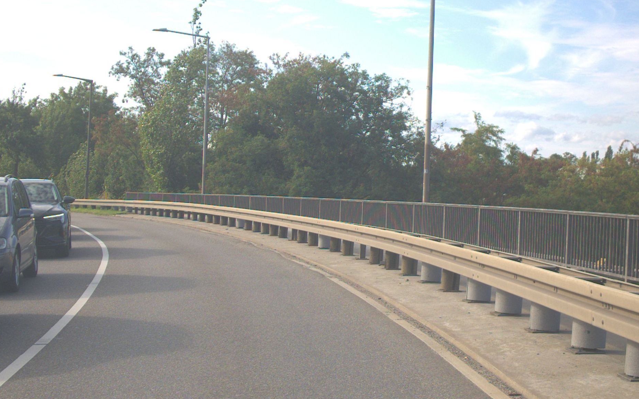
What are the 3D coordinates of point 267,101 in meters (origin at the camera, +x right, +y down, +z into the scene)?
(-2.53, -4.78, 57.78)

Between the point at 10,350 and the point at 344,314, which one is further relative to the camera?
the point at 344,314

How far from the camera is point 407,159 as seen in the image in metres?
57.4

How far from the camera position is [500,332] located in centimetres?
1129

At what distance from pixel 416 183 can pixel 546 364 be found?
50.0m

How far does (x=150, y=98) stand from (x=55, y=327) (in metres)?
57.2

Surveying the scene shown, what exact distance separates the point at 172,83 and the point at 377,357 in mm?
58162

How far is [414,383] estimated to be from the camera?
8.95 meters

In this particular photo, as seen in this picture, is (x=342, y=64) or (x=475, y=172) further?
(x=475, y=172)

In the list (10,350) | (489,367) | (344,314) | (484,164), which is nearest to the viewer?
(489,367)

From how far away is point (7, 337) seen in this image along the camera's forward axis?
11661mm

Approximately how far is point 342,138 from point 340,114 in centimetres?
122

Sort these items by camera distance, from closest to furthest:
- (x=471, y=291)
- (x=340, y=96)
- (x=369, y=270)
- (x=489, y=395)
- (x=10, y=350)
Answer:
(x=489, y=395) → (x=10, y=350) → (x=471, y=291) → (x=369, y=270) → (x=340, y=96)

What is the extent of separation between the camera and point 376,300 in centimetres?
1480

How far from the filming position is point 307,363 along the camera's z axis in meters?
9.74

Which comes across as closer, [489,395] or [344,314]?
[489,395]

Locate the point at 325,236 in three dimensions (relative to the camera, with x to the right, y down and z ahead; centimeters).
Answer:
(14, 84, 2666)

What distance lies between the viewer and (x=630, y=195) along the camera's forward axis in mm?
61907

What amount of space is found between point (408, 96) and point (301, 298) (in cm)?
4586

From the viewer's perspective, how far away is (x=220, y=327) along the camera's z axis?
40.1ft

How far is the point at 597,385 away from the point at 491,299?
513cm

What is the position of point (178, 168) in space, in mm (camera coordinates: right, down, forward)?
(-7706, -1660, 64173)

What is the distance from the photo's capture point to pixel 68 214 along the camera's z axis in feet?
78.3
